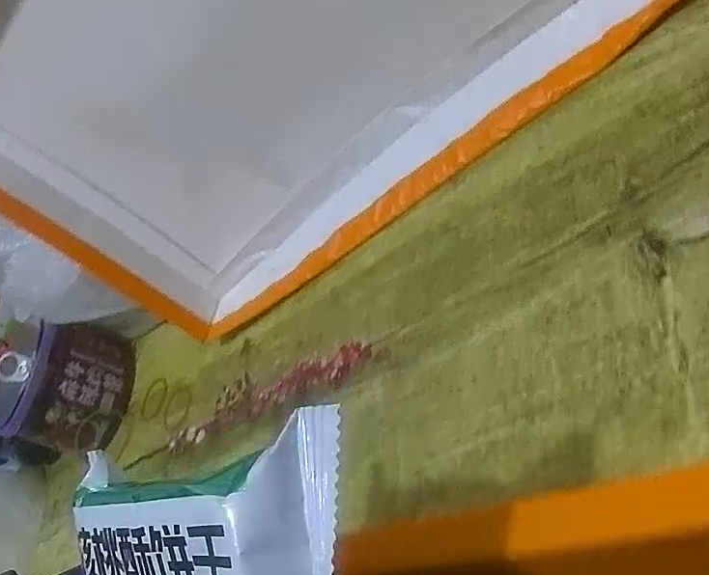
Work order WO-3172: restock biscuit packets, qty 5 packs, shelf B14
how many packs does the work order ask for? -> The work order asks for 5 packs.
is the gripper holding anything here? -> I can't see anything being held by a gripper in this photo.
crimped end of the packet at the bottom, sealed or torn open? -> Looks sealed
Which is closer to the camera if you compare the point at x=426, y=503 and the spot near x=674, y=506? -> the spot near x=674, y=506
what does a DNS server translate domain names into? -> IP addresses
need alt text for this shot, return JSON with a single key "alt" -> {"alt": "A white packet with Chinese lettering, a dark jar and an orange-edged white object on a green wood-patterned surface"}
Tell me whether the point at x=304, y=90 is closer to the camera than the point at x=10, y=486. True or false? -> true
